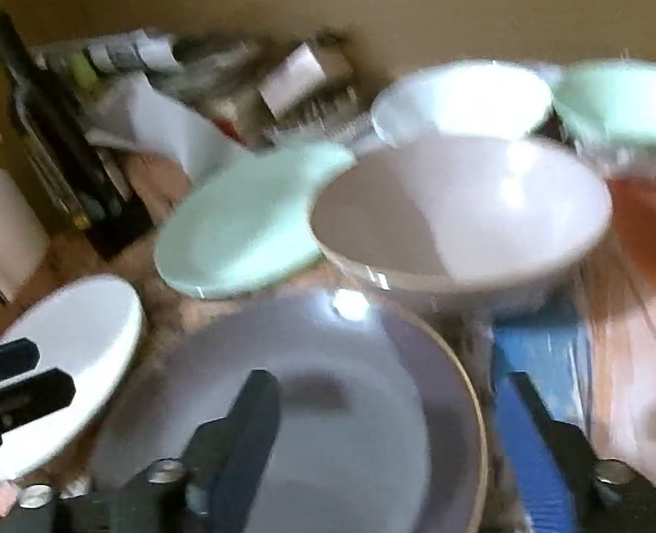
Point x=136, y=155 is how far from the mint bowl at x=642, y=115?
Answer: 47.7 centimetres.
How far is the mint bowl at x=642, y=115 from where the picture was taken?
Answer: 30.9 centimetres.
Is point x=630, y=29 further back in the scene than point x=496, y=445? Return a boolean.
Answer: True
How far away from the viewer does point x=136, y=155 sit?
Answer: 43.3 centimetres.
Which object has the greater depth, point x=141, y=284 or point x=170, y=398?
Answer: Point x=141, y=284.
50 centimetres: is point x=354, y=334 farther than that from the camera? Return a boolean.
Answer: False
